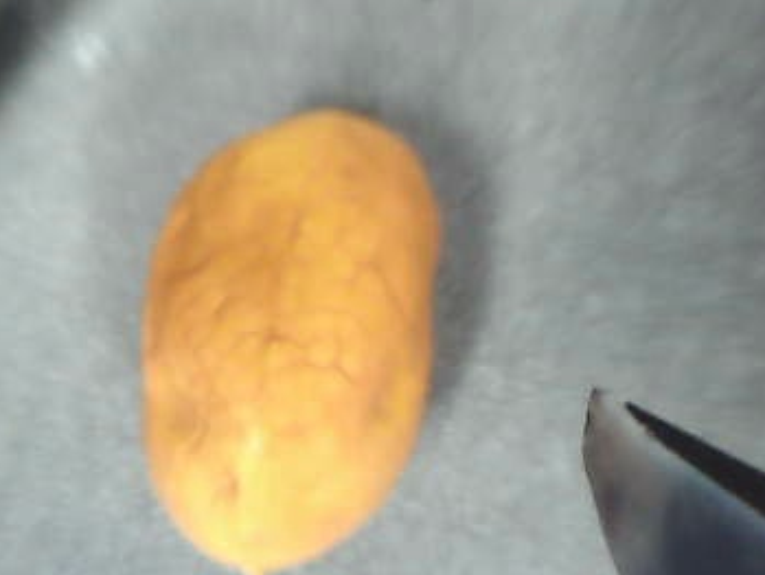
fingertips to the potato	4.5 cm
